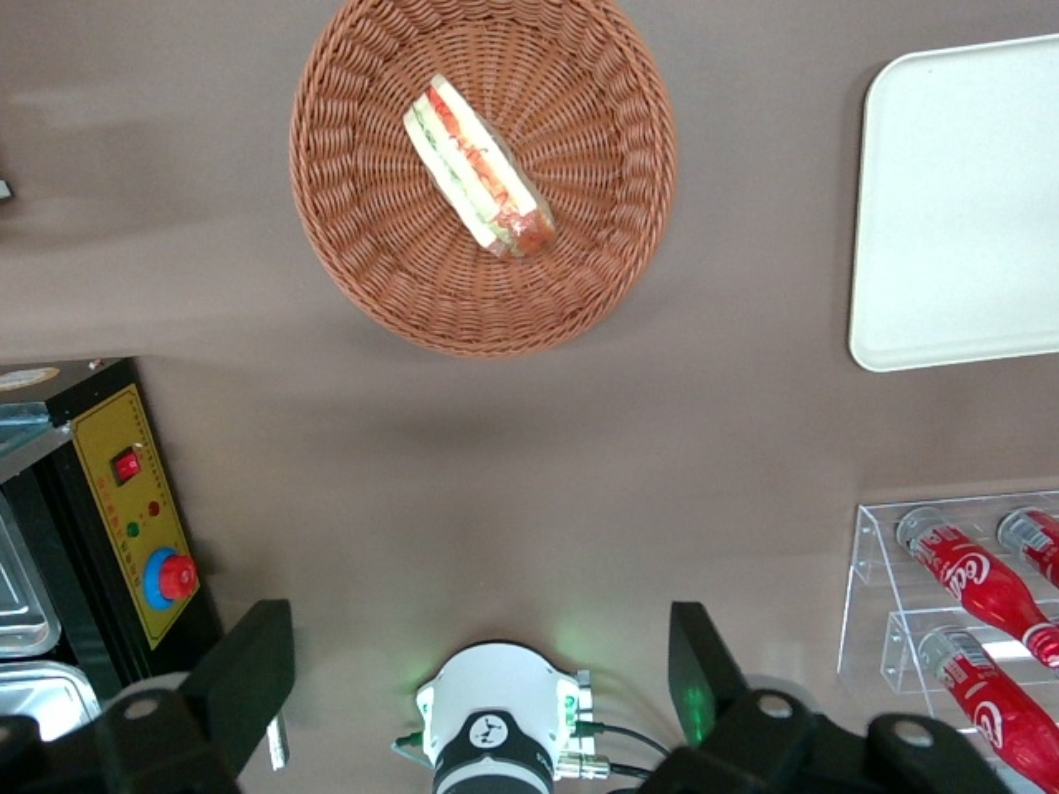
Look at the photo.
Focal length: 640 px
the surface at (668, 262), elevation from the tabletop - 0.0 centimeters
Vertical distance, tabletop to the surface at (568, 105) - 1.7 centimeters
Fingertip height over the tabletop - 44.1 centimeters
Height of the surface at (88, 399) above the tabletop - 7.6 centimeters
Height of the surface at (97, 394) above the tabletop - 6.4 centimeters
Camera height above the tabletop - 57.3 centimeters
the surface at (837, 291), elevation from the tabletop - 0.0 centimeters
